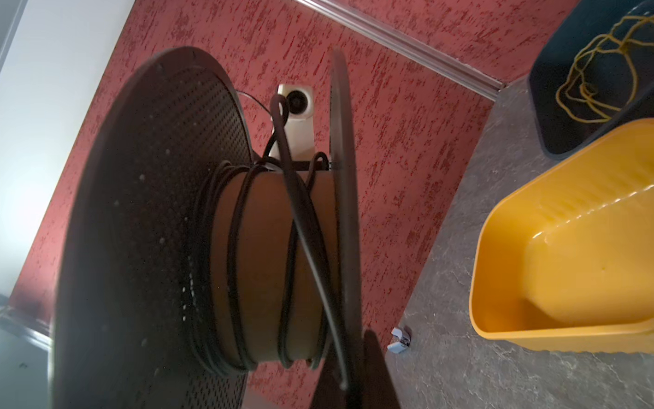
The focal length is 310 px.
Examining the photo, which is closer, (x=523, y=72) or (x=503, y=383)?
(x=503, y=383)

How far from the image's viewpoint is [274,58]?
2.604 ft

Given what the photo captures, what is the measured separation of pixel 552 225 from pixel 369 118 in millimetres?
515

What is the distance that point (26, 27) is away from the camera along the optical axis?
84.8cm

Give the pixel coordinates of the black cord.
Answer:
[303,213]

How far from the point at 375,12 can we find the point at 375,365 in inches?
31.11

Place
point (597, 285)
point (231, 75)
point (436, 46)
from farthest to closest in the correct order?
point (231, 75), point (436, 46), point (597, 285)

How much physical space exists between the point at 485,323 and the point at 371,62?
0.639m

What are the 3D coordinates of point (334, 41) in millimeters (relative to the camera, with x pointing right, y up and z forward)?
(20, 402, 781)

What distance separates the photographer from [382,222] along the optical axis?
820 mm

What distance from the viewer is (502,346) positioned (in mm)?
397

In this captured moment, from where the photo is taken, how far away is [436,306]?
617mm

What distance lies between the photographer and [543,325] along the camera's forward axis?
33.8 cm

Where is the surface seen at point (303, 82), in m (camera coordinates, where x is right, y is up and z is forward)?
(-0.061, 0.301, 0.795)

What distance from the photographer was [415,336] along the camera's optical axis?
0.661 metres

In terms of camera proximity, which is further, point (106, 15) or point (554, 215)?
point (106, 15)

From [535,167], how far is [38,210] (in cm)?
121.0

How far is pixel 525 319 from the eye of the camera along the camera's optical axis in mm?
360
